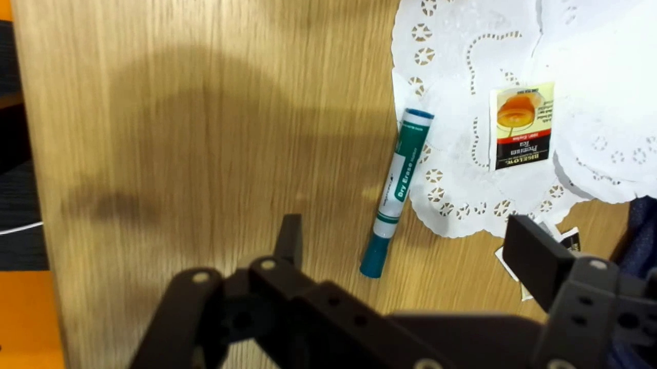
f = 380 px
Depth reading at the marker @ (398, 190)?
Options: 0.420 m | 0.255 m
0.255 m
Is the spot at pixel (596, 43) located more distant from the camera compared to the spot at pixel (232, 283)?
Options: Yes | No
Yes
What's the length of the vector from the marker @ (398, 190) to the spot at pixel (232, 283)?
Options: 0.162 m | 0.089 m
0.162 m
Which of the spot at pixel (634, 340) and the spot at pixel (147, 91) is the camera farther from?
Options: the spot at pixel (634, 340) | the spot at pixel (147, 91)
the spot at pixel (147, 91)
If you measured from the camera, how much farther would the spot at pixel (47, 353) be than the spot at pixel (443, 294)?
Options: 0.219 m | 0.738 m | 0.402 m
0.738 m
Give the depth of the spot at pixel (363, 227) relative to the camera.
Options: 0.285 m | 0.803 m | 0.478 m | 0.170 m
0.285 m
